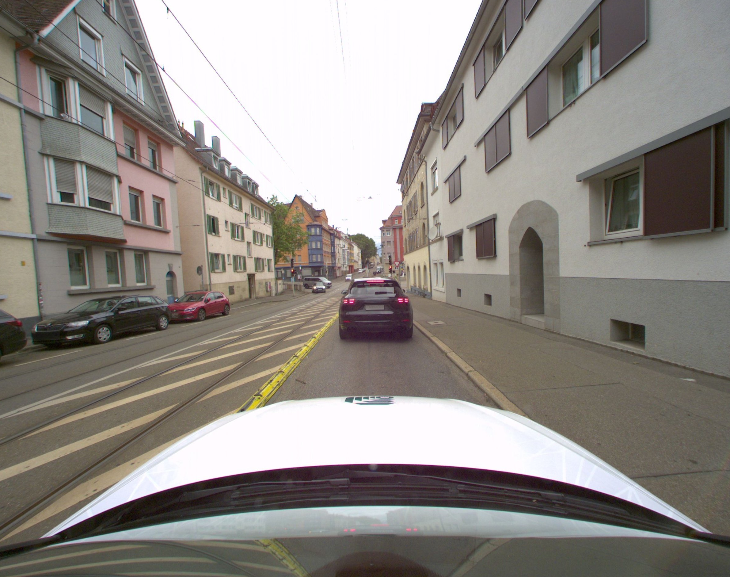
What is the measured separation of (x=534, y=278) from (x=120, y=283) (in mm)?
18093

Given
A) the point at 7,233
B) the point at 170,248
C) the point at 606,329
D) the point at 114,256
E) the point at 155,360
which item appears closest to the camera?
the point at 606,329

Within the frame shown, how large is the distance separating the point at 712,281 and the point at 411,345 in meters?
4.94

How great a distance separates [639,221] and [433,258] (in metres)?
15.3

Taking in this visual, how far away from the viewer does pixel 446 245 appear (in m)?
15.8

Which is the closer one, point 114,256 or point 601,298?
point 601,298

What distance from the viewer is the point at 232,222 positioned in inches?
1060

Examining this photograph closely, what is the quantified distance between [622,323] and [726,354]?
1768 mm

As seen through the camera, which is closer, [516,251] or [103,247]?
[516,251]

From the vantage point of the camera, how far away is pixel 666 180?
4.09 meters

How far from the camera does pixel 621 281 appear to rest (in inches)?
199

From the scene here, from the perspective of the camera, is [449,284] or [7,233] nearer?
[7,233]

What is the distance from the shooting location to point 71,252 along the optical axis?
1264 cm

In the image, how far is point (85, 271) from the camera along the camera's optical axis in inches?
510

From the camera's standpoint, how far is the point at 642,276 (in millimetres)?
4648

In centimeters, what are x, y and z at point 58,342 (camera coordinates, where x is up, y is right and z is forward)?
(-151, -868, 844)

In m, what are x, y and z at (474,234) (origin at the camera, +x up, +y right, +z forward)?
(2.11, 4.33, 11.75)

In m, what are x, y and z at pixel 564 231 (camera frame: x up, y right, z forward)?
(1.21, 4.30, 6.40)

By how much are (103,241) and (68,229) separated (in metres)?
2.02

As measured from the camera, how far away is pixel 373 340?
757 centimetres

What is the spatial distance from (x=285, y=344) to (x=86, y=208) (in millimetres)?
11629

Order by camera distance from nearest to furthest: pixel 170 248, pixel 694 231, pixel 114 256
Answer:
1. pixel 694 231
2. pixel 114 256
3. pixel 170 248

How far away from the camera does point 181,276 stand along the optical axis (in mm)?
19385
